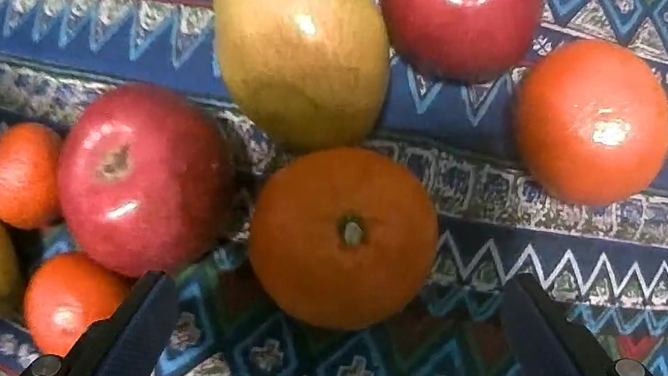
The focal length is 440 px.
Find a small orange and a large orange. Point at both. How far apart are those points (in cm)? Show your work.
Small orange: at (22, 161), depth ≈ 14.2 cm
Large orange: at (343, 225), depth ≈ 12.5 cm
Gap in the image plane ≈ 13.0 cm
Depth gap = 14.2 − 12.5 = 1.7 cm
Distance = √(gap in the image plane² + depth gap²) = √(13.0² + 1.7²) = 13.1 cm
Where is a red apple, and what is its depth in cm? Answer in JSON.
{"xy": [143, 161], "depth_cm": 12.7}
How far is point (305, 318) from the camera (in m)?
0.13
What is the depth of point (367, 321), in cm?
13.1
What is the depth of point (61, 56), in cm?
19.5
